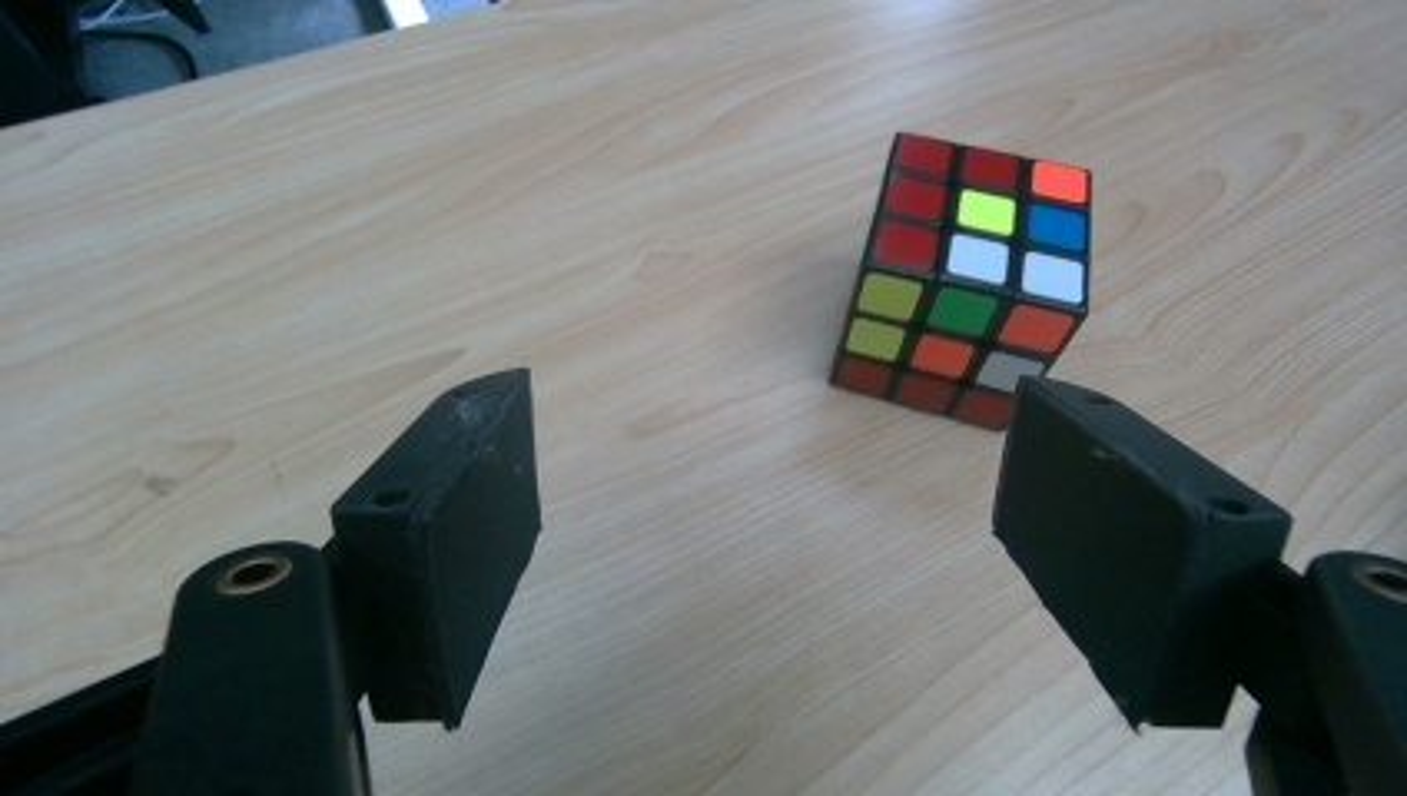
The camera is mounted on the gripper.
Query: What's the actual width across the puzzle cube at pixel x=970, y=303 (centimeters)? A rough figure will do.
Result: approximately 5 centimeters
